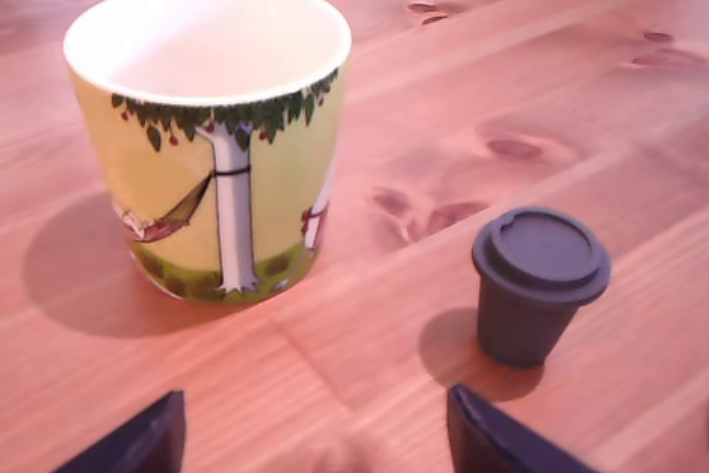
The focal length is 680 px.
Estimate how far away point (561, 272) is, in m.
0.18
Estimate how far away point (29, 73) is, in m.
0.35
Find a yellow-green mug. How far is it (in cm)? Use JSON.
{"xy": [209, 82], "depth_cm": 24.5}
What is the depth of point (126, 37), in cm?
22.0
